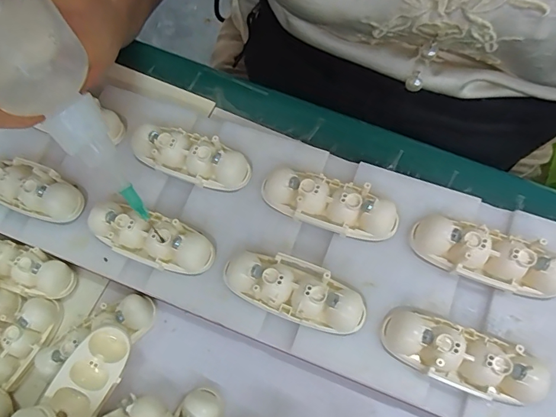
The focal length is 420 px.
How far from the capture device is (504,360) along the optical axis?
171 millimetres

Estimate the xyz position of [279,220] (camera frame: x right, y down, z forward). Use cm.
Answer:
(0.0, 0.6, 20.9)

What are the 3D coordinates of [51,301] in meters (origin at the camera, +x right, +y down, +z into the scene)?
(-0.117, 0.048, 0.207)

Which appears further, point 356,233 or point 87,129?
point 356,233

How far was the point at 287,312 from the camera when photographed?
186 mm

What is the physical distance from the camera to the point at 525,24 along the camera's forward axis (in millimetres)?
232

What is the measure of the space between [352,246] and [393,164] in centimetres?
6.4

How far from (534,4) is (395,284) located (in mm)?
152

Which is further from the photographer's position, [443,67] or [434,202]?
[443,67]

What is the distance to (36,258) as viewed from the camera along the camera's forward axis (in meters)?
0.205

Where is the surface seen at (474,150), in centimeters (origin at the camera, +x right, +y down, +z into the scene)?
(14.1, -4.1, 32.7)

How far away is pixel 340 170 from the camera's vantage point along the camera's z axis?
0.715ft

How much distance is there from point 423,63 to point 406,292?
152 millimetres

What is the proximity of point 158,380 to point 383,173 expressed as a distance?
0.495 feet

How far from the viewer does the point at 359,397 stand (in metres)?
0.195

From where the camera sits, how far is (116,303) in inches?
8.19

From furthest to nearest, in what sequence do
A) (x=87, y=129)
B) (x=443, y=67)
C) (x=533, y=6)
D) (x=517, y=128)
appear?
(x=517, y=128), (x=443, y=67), (x=533, y=6), (x=87, y=129)

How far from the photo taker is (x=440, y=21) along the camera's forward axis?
0.238 metres

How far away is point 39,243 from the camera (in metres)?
0.203

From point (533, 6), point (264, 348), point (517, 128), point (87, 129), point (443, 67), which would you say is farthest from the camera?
point (517, 128)

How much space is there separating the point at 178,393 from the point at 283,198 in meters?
0.107

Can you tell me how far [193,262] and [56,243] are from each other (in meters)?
0.073

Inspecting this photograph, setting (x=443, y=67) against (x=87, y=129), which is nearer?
(x=87, y=129)
